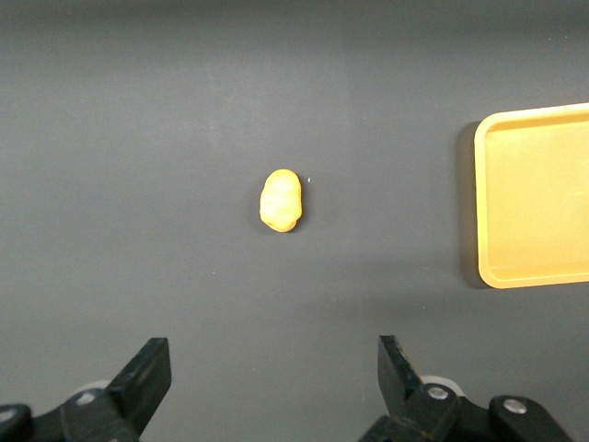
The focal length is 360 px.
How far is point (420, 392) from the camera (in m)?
0.107
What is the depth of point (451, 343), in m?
0.591
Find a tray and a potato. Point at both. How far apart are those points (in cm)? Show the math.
Tray: pixel (488, 203), depth ≈ 55.2 cm
Potato: pixel (281, 199), depth ≈ 52.7 cm
Difference in the image plane ≈ 32.1 cm
Depth difference = 55.2 - 52.7 = 2.5 cm
Distance = √(difference in the image plane² + depth difference²) = √(32.1² + 2.5²) = 32.2 cm
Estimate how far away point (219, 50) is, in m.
0.541
